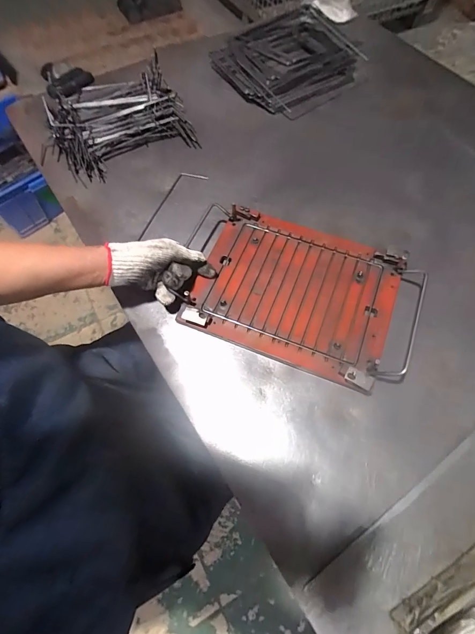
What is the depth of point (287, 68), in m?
0.802
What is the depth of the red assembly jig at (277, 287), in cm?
54.3
